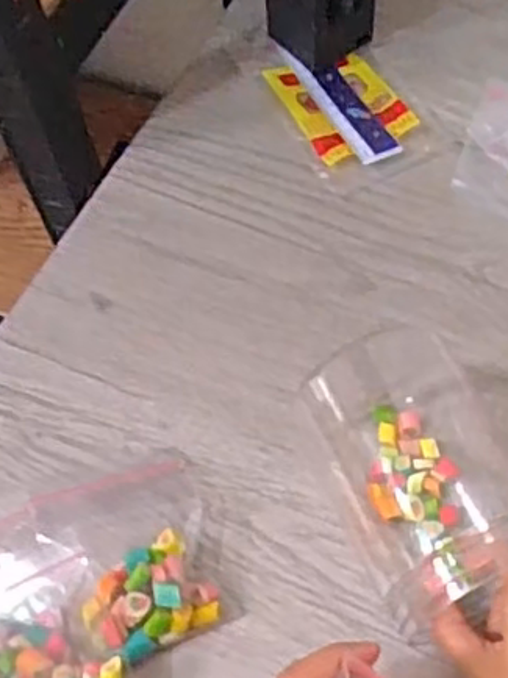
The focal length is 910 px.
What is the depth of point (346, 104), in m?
0.616
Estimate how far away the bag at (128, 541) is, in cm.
45.4
